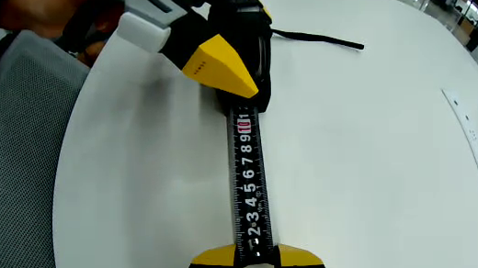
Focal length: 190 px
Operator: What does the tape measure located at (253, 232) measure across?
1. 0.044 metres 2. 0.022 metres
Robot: 2
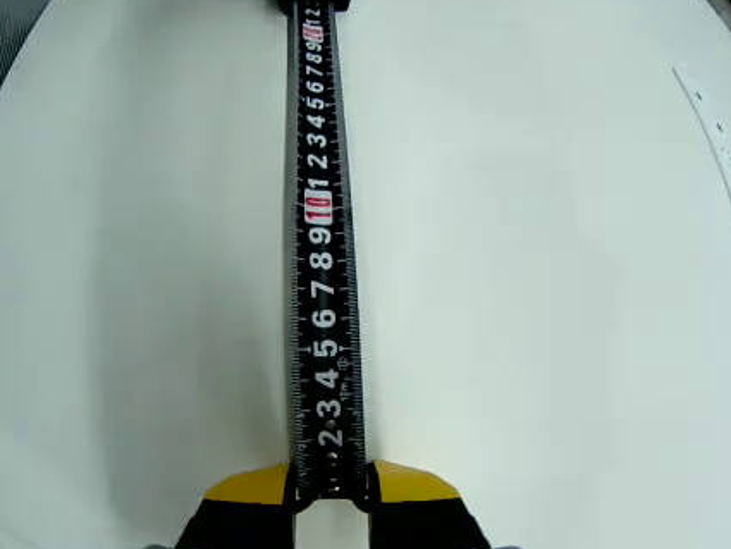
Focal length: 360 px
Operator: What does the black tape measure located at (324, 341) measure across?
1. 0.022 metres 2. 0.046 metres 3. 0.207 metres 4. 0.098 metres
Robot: 1
